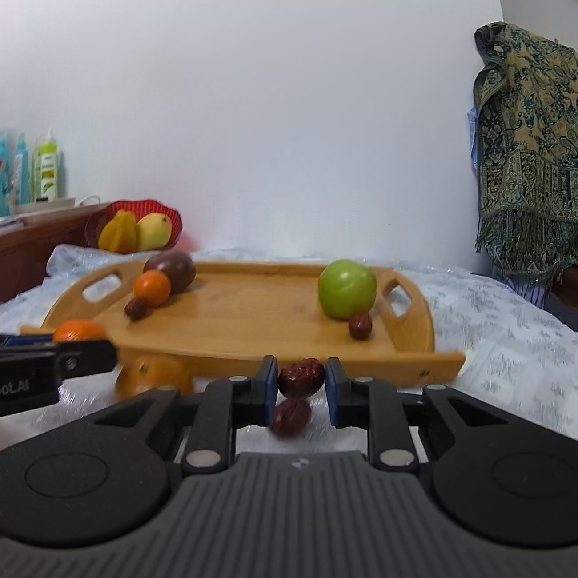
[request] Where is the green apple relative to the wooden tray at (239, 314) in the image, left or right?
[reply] Right
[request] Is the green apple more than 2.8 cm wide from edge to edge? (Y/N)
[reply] Y
